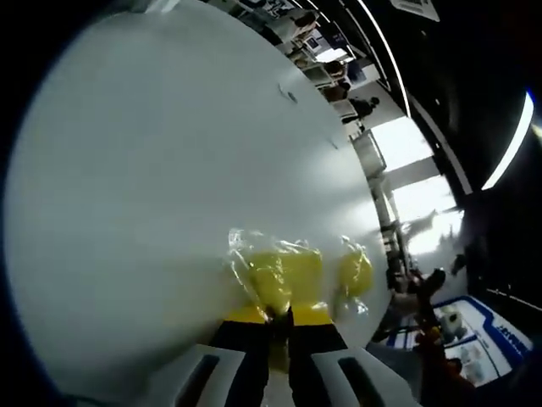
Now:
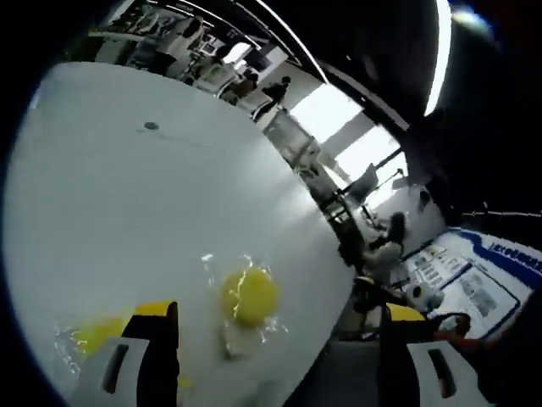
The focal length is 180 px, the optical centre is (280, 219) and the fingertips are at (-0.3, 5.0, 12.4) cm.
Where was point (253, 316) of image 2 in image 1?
[361, 289]
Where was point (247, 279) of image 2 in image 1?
[363, 259]
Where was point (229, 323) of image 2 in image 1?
[348, 287]
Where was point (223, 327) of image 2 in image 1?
[339, 290]
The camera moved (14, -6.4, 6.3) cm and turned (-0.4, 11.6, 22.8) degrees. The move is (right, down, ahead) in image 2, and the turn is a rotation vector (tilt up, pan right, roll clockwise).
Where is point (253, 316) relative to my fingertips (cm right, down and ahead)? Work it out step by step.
Match in image 1: (361, 289)
Lens distortion: too large to triangulate
Depth ≈ 20.6 cm
Right of the camera ≈ -3.4 cm
Down from the camera ≈ 12.5 cm
Offset = (right, down, depth) − fingertips = (-3.4, 12.5, 20.6) − (-0.3, 5.0, 12.4) = (-3.1, 7.5, 8.2) cm
Between the fingers? no
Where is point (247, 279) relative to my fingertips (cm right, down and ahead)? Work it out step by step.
Match in image 1: (363, 259)
Lens distortion: too large to triangulate
Depth ≈ 23.0 cm
Right of the camera ≈ -4.4 cm
Down from the camera ≈ 8.0 cm
Offset = (right, down, depth) − fingertips = (-4.4, 8.0, 23.0) − (-0.3, 5.0, 12.4) = (-4.1, 3.0, 10.6) cm
Between the fingers? no
